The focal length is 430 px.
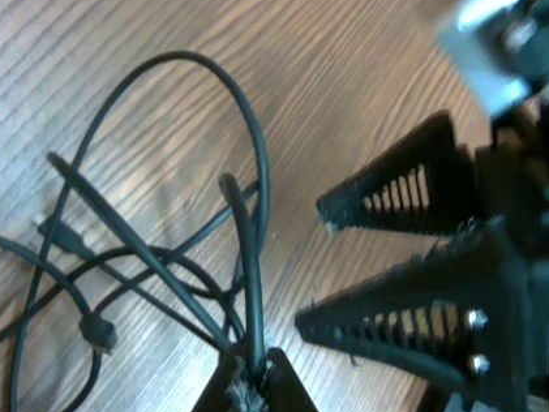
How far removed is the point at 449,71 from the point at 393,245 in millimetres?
203

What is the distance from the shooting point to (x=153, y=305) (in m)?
0.272

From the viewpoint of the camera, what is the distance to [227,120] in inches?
12.21

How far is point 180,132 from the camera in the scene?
290 millimetres

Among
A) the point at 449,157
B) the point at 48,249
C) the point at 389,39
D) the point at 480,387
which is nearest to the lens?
the point at 480,387

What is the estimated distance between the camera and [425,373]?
154mm

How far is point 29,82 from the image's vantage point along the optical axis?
24.2cm

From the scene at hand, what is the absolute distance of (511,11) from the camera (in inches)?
4.65

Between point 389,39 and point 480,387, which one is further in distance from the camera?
point 389,39

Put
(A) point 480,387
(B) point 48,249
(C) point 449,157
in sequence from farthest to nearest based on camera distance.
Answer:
1. (B) point 48,249
2. (C) point 449,157
3. (A) point 480,387

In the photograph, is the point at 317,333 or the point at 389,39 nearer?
the point at 317,333

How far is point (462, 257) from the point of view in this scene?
13.1cm

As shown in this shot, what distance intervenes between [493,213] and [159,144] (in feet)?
0.683

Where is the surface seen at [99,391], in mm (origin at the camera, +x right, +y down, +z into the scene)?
(-106, 113, 251)

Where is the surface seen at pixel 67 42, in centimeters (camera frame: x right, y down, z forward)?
(-12.6, -10.0, 25.5)

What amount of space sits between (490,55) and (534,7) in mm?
15

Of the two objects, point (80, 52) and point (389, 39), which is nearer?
point (80, 52)

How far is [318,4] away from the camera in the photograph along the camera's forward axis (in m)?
0.364

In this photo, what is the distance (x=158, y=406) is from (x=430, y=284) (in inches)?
8.35

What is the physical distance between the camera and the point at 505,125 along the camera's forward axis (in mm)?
182

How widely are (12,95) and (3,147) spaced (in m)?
0.031

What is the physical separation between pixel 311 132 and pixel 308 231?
0.081 metres

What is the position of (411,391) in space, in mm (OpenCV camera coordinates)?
(127, 173, 392)
